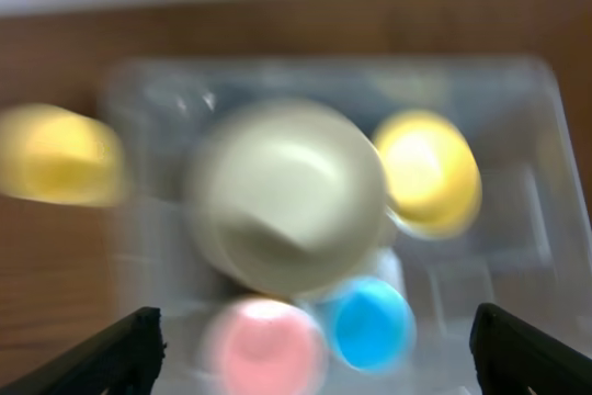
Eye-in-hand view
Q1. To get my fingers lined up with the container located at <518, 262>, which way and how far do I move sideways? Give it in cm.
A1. 23.8 centimetres to the right

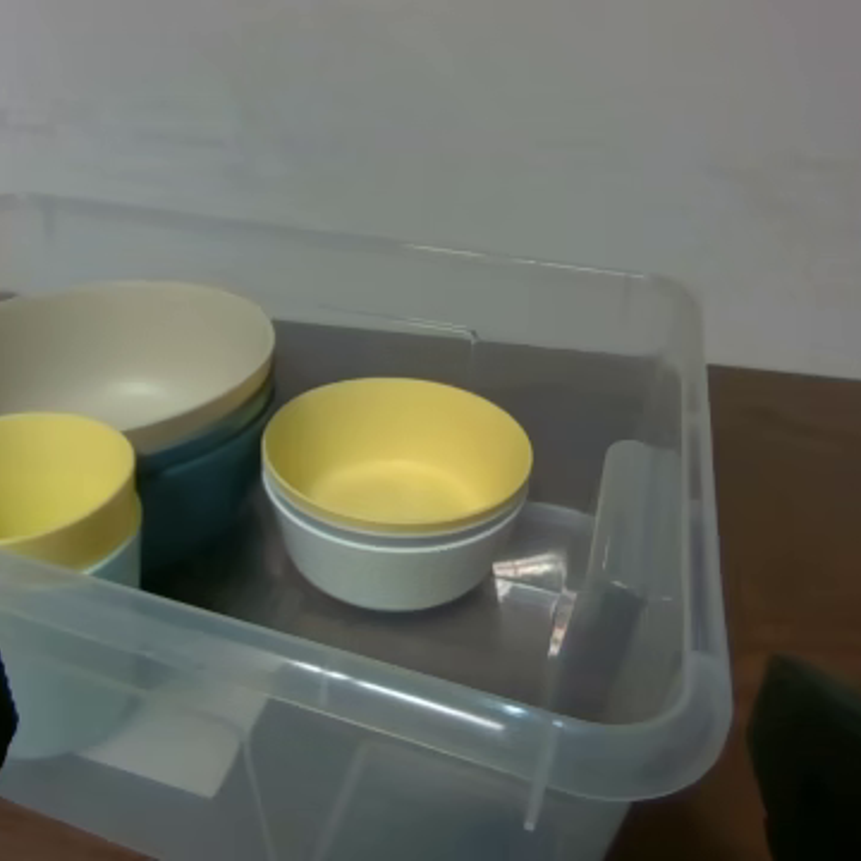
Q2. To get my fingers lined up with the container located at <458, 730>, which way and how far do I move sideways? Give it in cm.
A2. 1.6 centimetres to the right

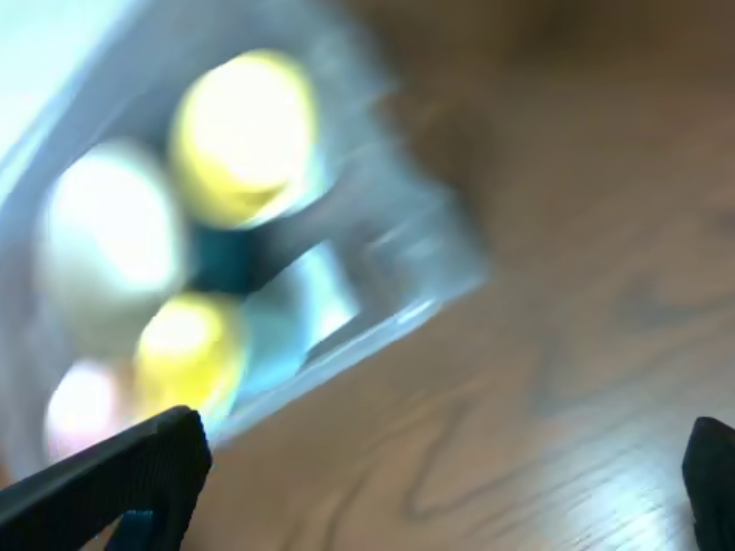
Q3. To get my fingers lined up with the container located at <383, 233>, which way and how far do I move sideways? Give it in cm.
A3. 4.5 centimetres to the left

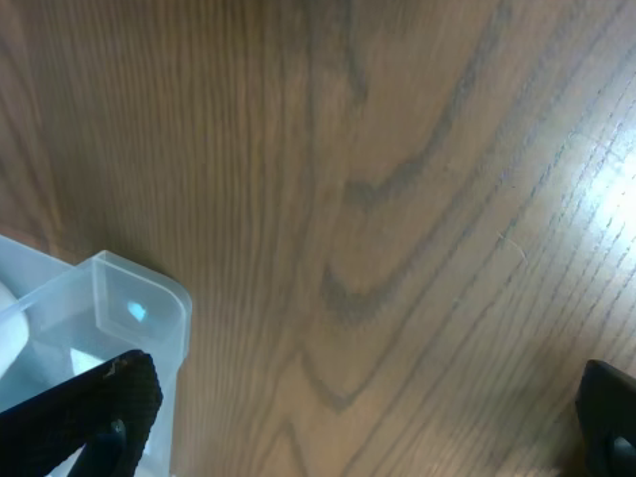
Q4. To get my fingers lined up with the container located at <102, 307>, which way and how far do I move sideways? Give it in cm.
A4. 18.8 centimetres to the left

